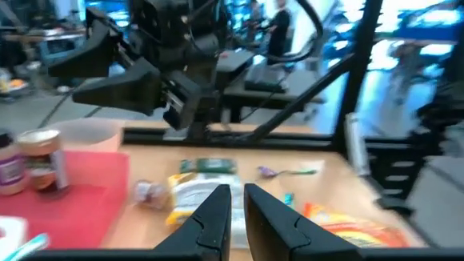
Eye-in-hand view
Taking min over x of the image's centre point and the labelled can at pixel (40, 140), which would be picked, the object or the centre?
the object
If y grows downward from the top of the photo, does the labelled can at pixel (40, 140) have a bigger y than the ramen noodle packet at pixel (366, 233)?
no
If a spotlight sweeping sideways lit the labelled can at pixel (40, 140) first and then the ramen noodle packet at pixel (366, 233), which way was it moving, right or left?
right
